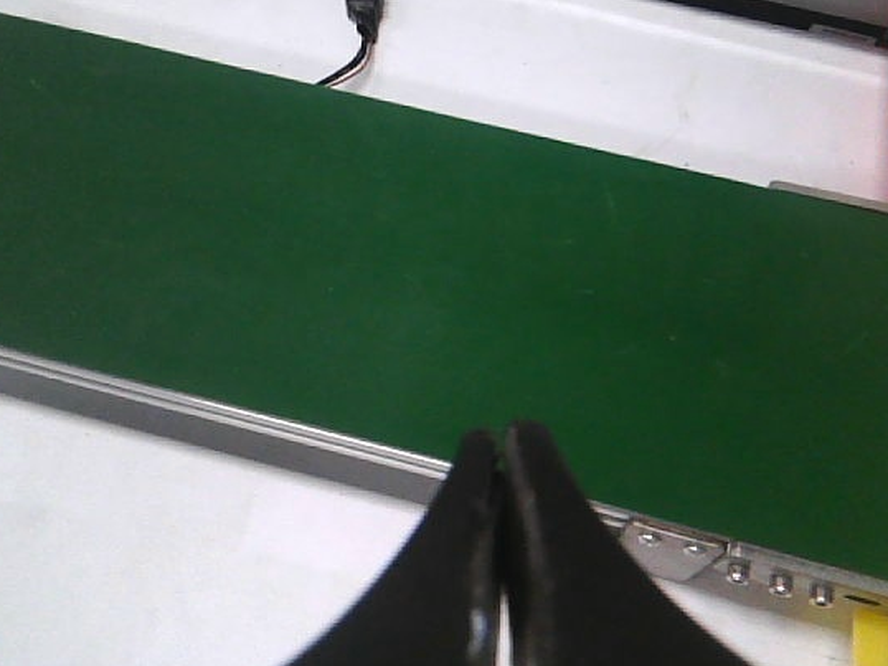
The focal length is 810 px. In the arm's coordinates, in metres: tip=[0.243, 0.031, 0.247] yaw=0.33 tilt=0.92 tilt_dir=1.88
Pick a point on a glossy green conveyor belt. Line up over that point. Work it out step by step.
Glossy green conveyor belt: at (403, 278)
Spot straight below the gripper: (505, 651)
Error right in the image ≈ -0.038 m
Error up in the image ≈ 0.132 m
Image right, in the arm's axes = (cos(yaw), sin(yaw)) = (cos(0.33), sin(0.33)) = (0.946, 0.324)
Image up, in the arm's axes = (-sin(yaw), cos(yaw)) = (-0.324, 0.946)
Move = error right × image right + error up × image up = -0.038 × (0.946, 0.324) + 0.132 × (-0.324, 0.946) = (-0.079, 0.113) m
Target = tip + move = (0.243, 0.031) + (-0.079, 0.113) = (0.164, 0.144) m
Length of the move = √((-0.079)² + 0.113²) = 0.138 m
Lined up already (within 0.02 m)? 0.138 ≥ 0.02, so no
